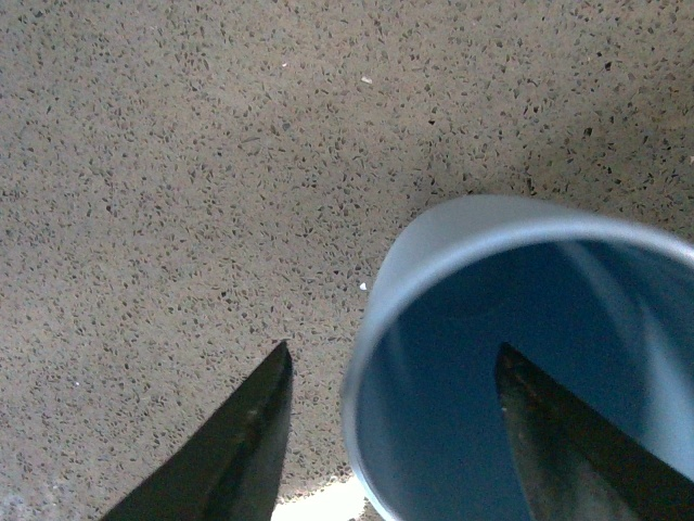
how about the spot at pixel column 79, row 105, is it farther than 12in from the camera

no

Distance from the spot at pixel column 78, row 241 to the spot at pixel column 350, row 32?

161mm

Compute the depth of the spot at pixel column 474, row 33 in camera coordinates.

174mm

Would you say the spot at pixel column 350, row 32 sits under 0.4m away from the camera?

yes

